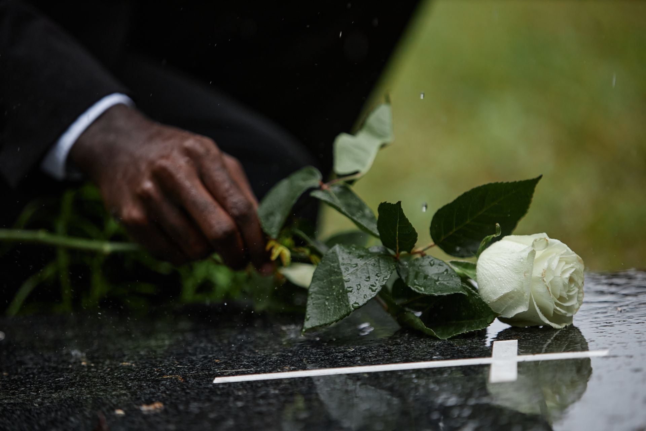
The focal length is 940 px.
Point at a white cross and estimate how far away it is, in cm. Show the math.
Pixel: (497, 362)
Edges: (213, 382), (607, 353)
Size in the image = √((607 − 213)² + (382 − 353)²) = 395 px
True size ≈ 20.9 cm
Depth = focal length × true size ÷ size in the image = 940 × 20.9 ÷ 395 = 49.7 cm
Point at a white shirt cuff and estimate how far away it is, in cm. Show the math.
Pixel: (74, 132)
Edges: (44, 171), (116, 93)
Size in the image = √((116 − 44)² + (171 − 93)²) = 106 px
True size ≈ 8.3 cm
Depth = focal length × true size ÷ size in the image = 940 × 8.3 ÷ 106 = 73.6 cm
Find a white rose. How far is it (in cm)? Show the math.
Pixel: (532, 279)
Edges: (477, 264), (582, 296)
Size in the image = √((582 − 477)² + (296 − 264)²) = 110 px
True size ≈ 6.0 cm
Depth = focal length × true size ÷ size in the image = 940 × 6.0 ÷ 110 = 51.3 cm
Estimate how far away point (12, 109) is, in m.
0.731
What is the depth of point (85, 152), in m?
0.712
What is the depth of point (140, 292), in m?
0.848
